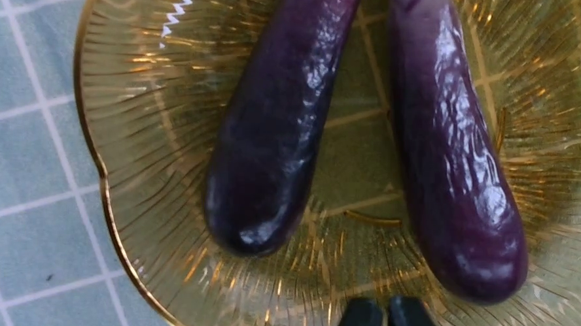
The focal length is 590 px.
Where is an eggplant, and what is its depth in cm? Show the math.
Location: (464, 218)
Opposite edges: (396, 142), (483, 117)
Span in the image = √((483 − 396)² + (142 − 117)²) = 91 px
True span ≈ 3.7 cm
Distance = focal length × true span ÷ span in the image = 590 × 3.7 ÷ 91 = 24.0 cm
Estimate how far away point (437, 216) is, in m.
0.237
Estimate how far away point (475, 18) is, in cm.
26.5
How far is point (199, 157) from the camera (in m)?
0.259
